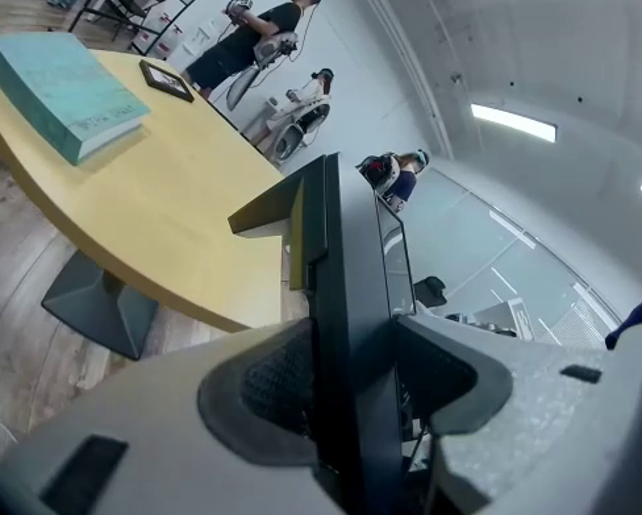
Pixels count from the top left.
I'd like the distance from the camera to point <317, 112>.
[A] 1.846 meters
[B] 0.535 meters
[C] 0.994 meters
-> [A] 1.846 meters
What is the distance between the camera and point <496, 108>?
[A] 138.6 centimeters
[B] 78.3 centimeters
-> [A] 138.6 centimeters
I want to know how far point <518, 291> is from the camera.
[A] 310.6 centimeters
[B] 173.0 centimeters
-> [B] 173.0 centimeters
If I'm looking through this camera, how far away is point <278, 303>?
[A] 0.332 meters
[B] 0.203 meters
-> [A] 0.332 meters
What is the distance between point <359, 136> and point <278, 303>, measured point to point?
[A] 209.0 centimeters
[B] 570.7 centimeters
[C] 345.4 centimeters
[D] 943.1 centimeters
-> [C] 345.4 centimeters
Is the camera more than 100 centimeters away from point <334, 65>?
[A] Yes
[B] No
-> [A] Yes
